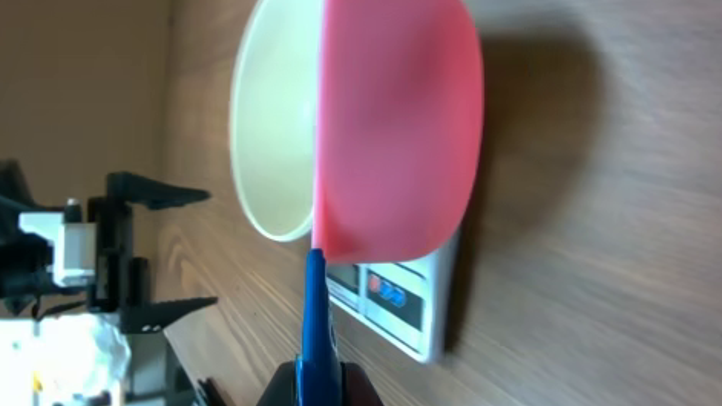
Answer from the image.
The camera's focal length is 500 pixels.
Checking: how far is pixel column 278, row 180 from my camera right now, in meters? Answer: 0.376 meters
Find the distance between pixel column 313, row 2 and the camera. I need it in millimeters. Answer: 318 millimeters
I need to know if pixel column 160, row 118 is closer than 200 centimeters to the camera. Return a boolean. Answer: true
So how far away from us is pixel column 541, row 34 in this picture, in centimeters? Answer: 27.7 centimeters
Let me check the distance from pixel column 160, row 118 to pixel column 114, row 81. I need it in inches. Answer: 4.3 inches
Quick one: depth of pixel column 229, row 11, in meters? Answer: 0.684 meters
